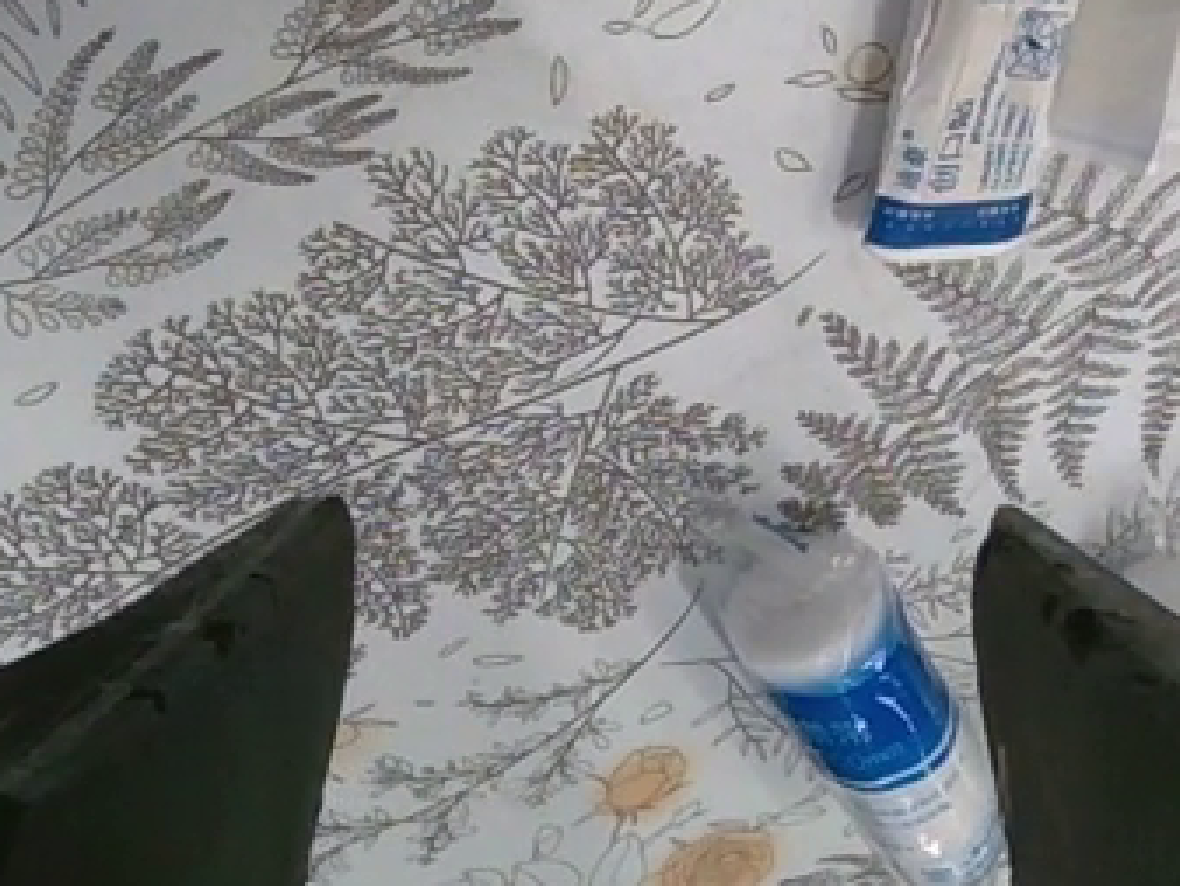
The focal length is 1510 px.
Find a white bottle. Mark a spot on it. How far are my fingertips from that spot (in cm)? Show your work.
Where the fingertips would meet: pixel (654, 539), depth ≈ 14.9 cm
White bottle: pixel (807, 611), depth ≈ 26.3 cm
Ahead = object depth - fingertip depth = 26.3 - 14.9 = 11.4 cm
Right of the fingertips ≈ 2.5 cm
Down from the fingertips ≈ 2.7 cm
Straight-line distance = sqrt(ahead^2 + right^2 + down^2) = sqrt(11.4^2 + 2.5^2 + 2.7^2) = 12.0 cm
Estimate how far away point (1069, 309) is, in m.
0.277
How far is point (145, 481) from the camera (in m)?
0.242
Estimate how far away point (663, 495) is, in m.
0.274
